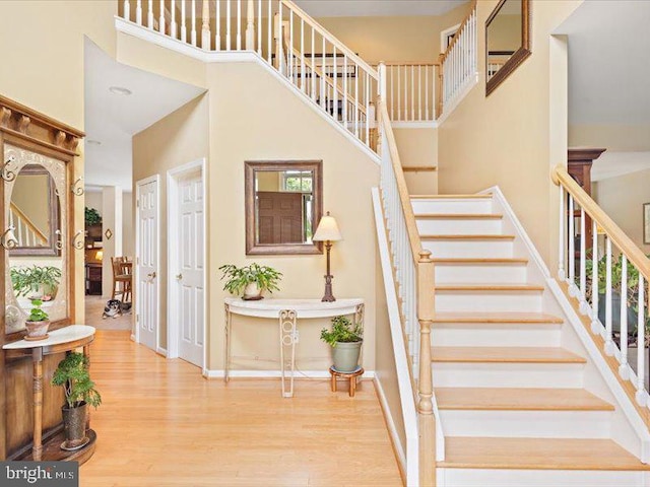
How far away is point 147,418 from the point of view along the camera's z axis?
2.63m

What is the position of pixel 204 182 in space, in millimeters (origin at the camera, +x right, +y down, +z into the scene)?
(-1179, -602, 3512)

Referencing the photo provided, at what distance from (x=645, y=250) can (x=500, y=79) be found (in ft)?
12.8

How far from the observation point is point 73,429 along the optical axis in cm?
211

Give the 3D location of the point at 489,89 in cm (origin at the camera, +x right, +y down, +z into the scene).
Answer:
(155, -145, 338)

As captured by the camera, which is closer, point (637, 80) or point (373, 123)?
point (637, 80)

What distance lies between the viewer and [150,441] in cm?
233

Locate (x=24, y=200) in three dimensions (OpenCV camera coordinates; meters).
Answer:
(-1.79, -0.26, 2.14)

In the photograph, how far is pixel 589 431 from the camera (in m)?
1.84

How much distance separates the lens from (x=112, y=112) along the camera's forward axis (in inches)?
157

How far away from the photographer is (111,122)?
4309mm

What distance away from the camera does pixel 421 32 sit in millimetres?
6148

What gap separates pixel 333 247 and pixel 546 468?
2.31m

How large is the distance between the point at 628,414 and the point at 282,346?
2.28 meters

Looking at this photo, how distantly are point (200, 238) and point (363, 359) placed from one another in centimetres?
204

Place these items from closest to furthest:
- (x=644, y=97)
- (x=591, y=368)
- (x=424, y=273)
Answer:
(x=424, y=273), (x=591, y=368), (x=644, y=97)

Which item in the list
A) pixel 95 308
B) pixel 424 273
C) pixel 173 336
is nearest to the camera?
pixel 424 273

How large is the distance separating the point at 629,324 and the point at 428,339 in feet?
5.14

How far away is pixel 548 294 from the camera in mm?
2412

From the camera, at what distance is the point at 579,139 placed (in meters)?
3.85

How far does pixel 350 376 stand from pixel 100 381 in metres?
2.34

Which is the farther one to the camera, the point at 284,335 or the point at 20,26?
the point at 284,335

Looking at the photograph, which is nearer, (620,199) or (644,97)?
(644,97)
